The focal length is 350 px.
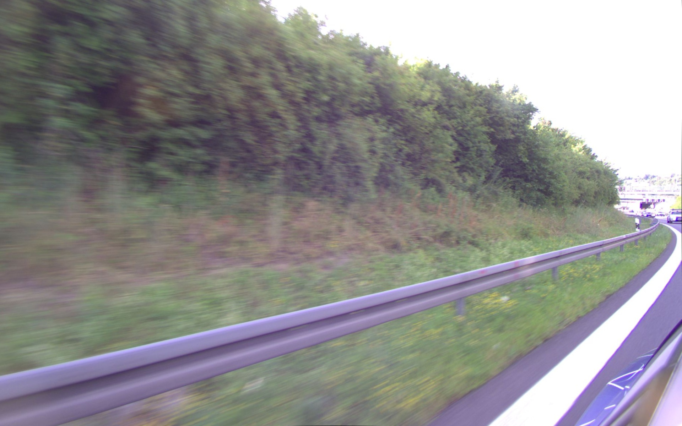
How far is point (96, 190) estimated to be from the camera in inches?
227

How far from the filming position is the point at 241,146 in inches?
313

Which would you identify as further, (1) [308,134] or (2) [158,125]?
(1) [308,134]

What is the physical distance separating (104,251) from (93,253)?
14cm

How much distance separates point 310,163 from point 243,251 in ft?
11.5

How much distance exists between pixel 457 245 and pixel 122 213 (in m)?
8.40

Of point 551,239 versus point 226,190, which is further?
point 551,239

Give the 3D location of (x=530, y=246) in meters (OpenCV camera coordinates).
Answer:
(6.64, 1.23, 12.07)

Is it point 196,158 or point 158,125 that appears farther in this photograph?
point 196,158

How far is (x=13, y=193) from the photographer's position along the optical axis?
14.6ft

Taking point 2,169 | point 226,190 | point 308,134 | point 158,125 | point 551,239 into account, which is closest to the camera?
point 2,169

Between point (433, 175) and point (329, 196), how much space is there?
535 cm

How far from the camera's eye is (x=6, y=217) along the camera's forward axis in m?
4.36

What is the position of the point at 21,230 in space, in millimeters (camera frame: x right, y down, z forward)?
(-3997, 259, 4482)

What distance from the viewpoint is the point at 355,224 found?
832 cm

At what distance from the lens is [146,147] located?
6812 mm

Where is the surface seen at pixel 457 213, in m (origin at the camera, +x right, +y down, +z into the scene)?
(3.92, 0.15, 11.44)

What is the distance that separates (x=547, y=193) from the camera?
19.0 metres

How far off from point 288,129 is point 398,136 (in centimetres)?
764

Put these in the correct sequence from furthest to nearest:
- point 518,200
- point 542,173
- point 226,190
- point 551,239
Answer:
point 542,173
point 518,200
point 551,239
point 226,190

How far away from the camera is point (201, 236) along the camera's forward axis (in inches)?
230

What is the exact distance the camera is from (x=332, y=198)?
9.08 m

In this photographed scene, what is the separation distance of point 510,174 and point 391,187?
9865mm
